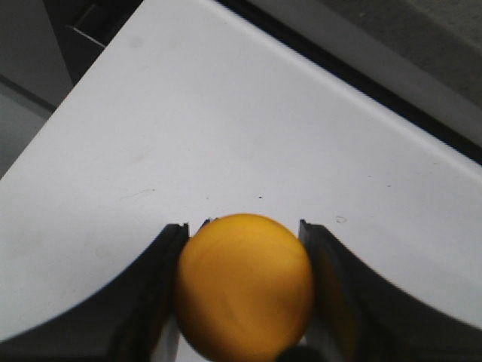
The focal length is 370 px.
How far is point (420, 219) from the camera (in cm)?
31.6
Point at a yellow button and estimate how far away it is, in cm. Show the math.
Pixel: (243, 297)
Edge pixels: (175, 288), (312, 288)
Span in the image = 312 − 175 = 137 px
Real span ≈ 3.8 cm
Depth = focal length × real span / span in the image = 370 × 3.8 / 137 = 10.3 cm
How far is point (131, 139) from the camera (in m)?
0.275
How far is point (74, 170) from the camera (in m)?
0.258
